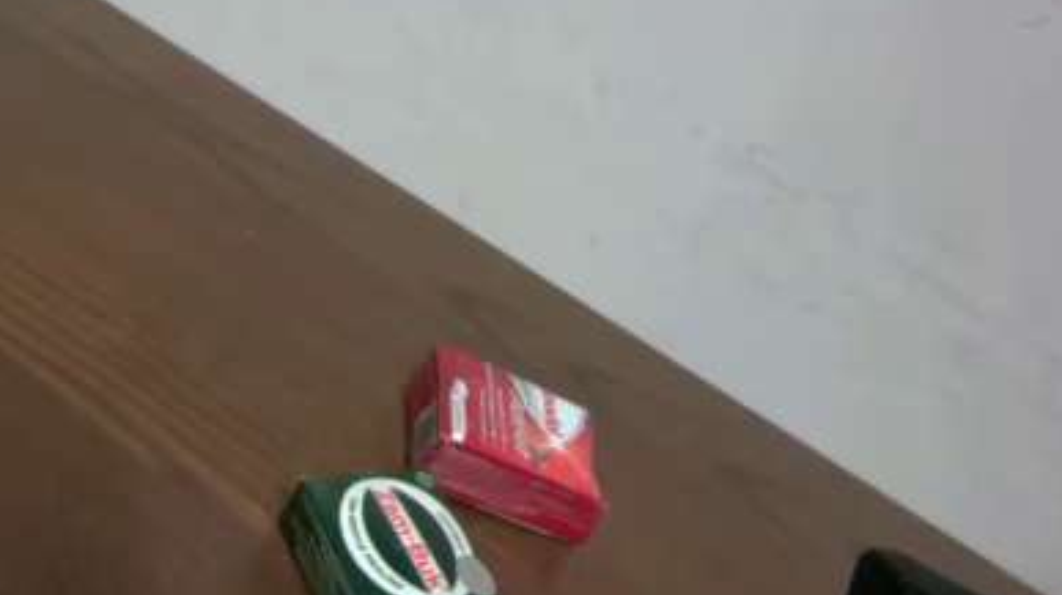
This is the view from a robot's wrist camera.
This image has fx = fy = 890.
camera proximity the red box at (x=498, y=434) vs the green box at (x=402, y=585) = the green box
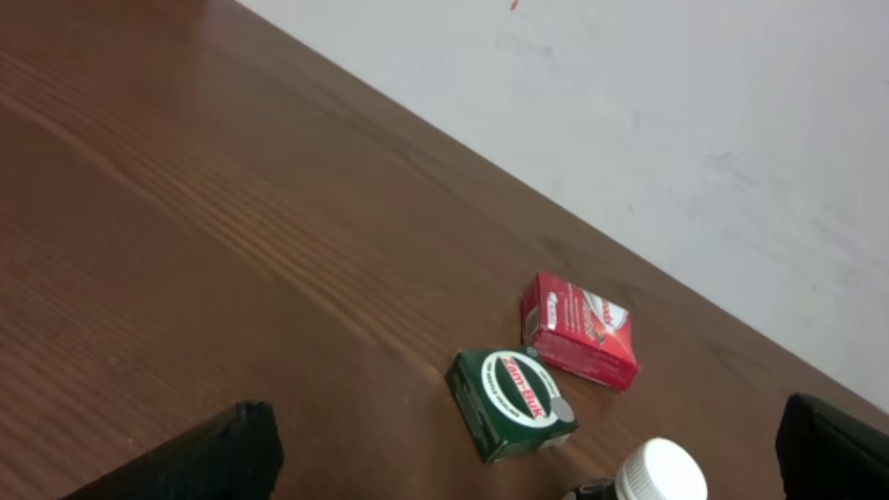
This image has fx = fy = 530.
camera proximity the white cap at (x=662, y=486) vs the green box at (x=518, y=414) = the white cap
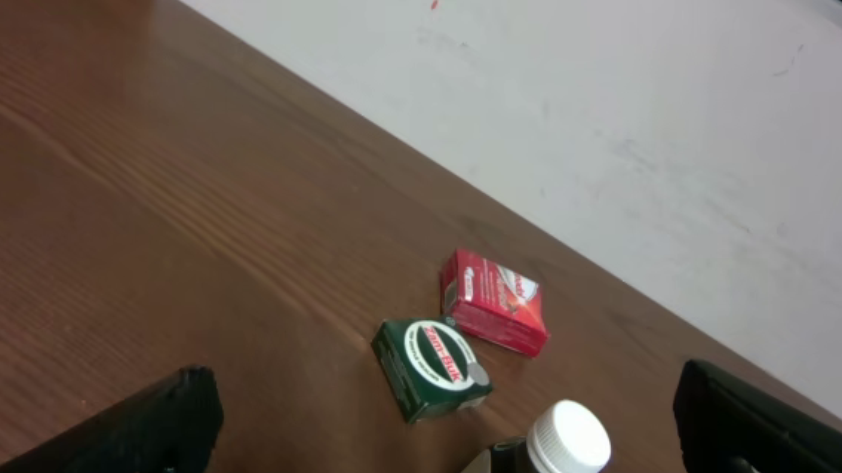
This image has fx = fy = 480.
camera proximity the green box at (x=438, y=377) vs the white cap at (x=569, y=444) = the white cap
